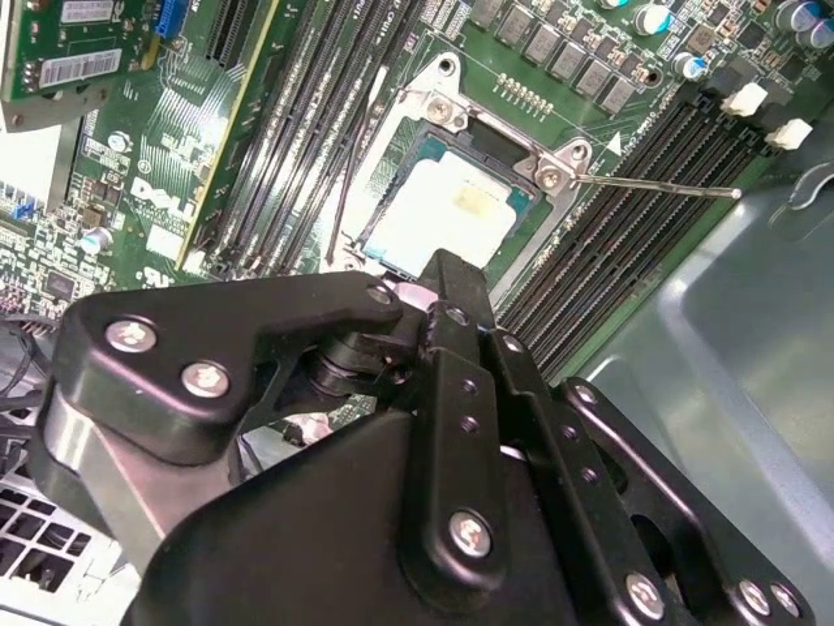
The true width of the cpu is 44 mm.
